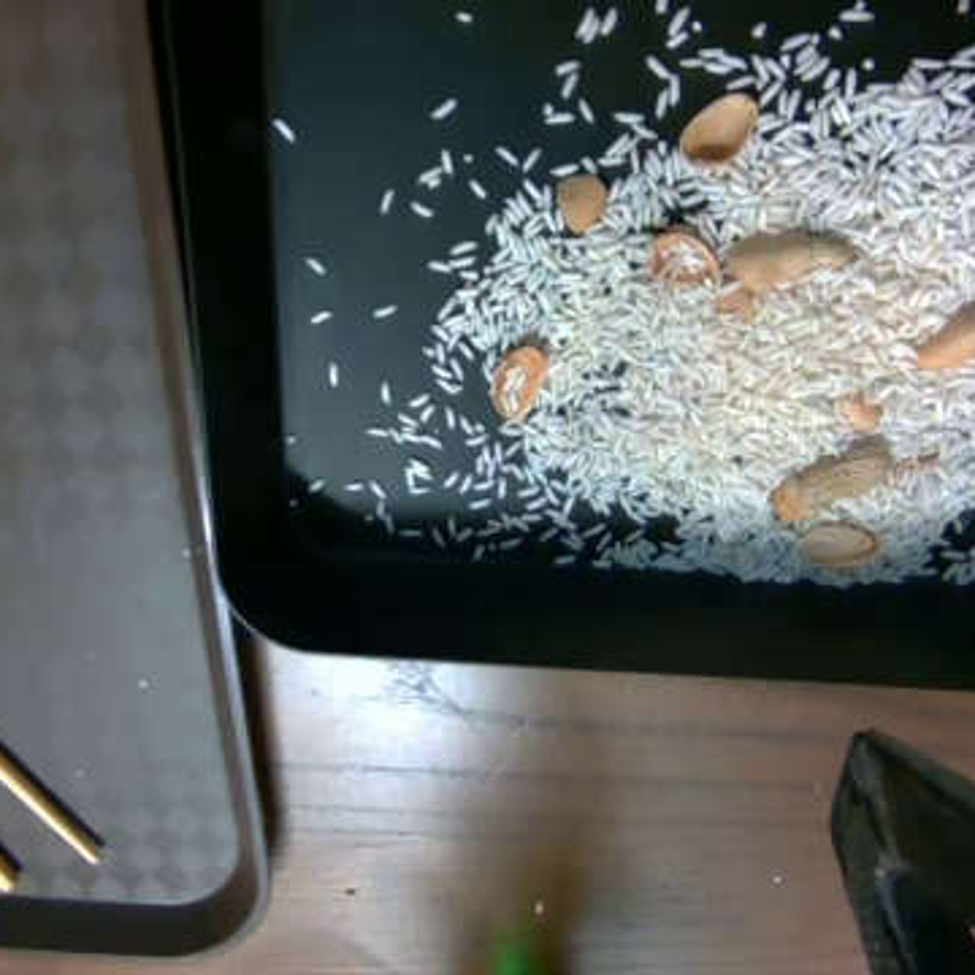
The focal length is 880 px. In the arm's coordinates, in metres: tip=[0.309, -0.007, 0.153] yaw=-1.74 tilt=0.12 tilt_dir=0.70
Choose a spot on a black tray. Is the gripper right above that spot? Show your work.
Black tray: at (329, 66)
Where the gripper would land: (448, 411)
Gap right in the picture: about -0.032 m
Gap up in the picture: about 0.088 m
Picture right, in the arm's axes = (cos(yaw), sin(yaw)) = (cos(-1.74), sin(-1.74)) = (-0.168, -0.986)
Picture up, in the arm's axes = (-sin(yaw), cos(yaw)) = (0.986, -0.168)
Move = gap right * picture right + gap up * picture up = -0.032 * (-0.168, -0.986) + 0.088 * (0.986, -0.168) = (0.092, 0.017) m
Goal = tip + move = (0.309, -0.007) + (0.092, 0.017) = (0.401, 0.010) m
Length of the move = sqrt(0.092^2 + 0.017^2) = 0.094 m
Lined up (within 0.02 m)? 0.094 >= 0.02, so no
